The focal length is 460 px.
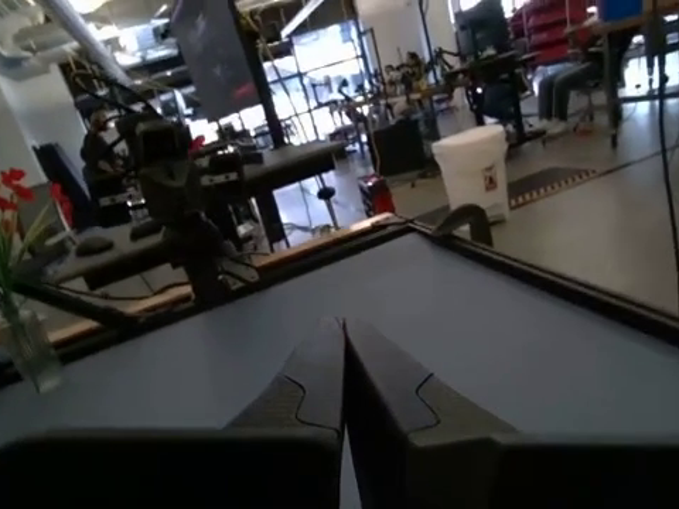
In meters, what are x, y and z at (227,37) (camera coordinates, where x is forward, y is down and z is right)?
(1.117, -0.538, -0.280)

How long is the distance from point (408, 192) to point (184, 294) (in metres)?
3.935

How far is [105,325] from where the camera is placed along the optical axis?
0.721 metres

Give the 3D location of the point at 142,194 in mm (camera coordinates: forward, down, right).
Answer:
(527, -71, -234)

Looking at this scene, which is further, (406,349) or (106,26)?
(106,26)

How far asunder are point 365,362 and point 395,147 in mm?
5418

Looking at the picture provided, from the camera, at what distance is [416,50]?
5220 mm

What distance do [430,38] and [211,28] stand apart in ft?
14.863

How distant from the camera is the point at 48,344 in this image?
0.617 m

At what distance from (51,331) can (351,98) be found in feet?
16.187

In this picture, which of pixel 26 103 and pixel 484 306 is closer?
pixel 484 306

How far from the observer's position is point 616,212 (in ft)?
9.541

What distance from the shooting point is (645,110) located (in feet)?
15.973

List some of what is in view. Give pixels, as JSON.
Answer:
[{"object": "clear vase", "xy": [28, 351]}]

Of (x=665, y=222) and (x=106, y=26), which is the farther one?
(x=106, y=26)

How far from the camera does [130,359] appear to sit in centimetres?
64.2

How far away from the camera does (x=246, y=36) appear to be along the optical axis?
1068 mm

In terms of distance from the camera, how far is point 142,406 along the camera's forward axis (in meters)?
0.516
